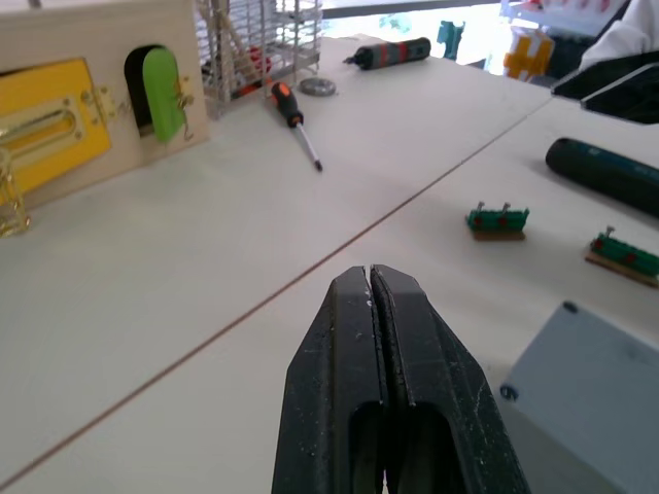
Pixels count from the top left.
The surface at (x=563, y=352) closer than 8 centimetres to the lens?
no
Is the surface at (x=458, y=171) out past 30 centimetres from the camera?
yes
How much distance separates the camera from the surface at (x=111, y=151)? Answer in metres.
around 0.330 metres
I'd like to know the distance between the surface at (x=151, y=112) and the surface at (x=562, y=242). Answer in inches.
around 13.8 inches
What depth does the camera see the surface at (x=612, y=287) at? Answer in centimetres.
around 28.3 centimetres
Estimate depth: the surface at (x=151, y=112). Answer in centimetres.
around 33.7 centimetres
